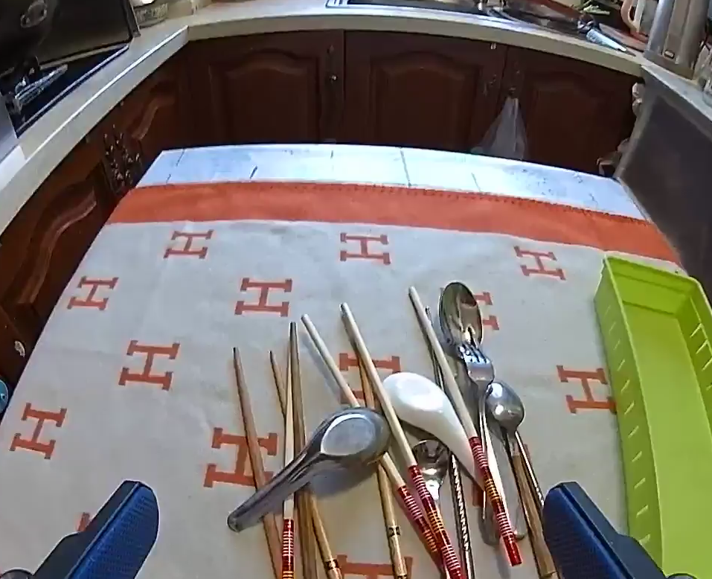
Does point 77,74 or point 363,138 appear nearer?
point 77,74

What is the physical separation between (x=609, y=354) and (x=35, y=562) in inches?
18.45

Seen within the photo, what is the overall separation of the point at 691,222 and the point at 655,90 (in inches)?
13.28

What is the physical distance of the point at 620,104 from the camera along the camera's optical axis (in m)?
0.968

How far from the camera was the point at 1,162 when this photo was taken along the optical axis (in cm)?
41.9

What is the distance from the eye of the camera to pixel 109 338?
0.350 metres

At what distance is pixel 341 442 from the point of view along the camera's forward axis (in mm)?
263

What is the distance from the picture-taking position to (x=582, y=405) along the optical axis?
1.037ft

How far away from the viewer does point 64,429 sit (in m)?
0.286

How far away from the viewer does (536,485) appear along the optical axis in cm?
26.5

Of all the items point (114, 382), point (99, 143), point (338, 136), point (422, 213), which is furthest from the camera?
point (338, 136)

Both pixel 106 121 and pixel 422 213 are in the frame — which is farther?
pixel 106 121

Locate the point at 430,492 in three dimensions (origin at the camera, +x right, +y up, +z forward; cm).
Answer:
(4.7, -12.5, 26.3)

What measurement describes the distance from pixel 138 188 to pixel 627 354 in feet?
1.822

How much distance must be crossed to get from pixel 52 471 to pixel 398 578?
0.833 ft

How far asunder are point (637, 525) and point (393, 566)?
0.167 metres

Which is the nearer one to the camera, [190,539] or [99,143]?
[190,539]

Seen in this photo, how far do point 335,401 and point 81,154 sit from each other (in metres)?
0.520

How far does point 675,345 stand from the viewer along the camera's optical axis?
362 mm

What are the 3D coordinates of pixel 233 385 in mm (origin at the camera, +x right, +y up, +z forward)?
(-90, -69, 322)

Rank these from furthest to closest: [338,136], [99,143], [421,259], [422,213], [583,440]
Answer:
[338,136]
[99,143]
[422,213]
[421,259]
[583,440]

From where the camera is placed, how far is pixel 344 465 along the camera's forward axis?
0.853 feet

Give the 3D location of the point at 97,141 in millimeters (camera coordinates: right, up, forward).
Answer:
(-382, 238, 588)
